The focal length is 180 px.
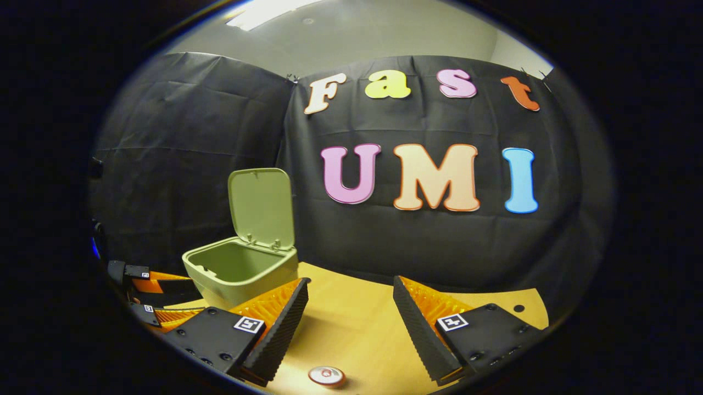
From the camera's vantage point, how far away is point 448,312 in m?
0.081

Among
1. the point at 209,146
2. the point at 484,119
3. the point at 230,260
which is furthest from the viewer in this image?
the point at 209,146

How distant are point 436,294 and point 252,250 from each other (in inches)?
14.85

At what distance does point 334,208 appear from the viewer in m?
0.888

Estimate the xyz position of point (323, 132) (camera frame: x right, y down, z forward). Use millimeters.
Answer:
(-134, -528, 914)

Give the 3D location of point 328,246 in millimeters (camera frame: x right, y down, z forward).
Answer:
(-98, 181, 921)

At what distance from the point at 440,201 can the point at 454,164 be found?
187mm

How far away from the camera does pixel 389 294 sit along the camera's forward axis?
0.572 meters

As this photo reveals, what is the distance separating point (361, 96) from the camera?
0.802m

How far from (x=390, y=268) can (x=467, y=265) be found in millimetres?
343

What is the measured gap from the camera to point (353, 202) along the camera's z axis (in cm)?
83.4

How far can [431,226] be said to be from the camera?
670 mm

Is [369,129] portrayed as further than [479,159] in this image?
Yes

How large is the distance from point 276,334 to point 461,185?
2.465ft

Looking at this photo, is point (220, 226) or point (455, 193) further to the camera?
point (220, 226)

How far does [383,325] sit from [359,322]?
0.070m

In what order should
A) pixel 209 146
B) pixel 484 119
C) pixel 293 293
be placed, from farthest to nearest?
pixel 209 146 → pixel 484 119 → pixel 293 293

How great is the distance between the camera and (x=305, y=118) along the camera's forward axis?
995 mm

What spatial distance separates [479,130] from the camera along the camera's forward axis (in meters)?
0.540

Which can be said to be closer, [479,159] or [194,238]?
[479,159]

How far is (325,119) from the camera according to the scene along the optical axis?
2.975ft

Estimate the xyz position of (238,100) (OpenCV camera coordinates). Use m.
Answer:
(-0.690, -0.830, 0.759)

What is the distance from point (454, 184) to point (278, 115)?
1223 mm
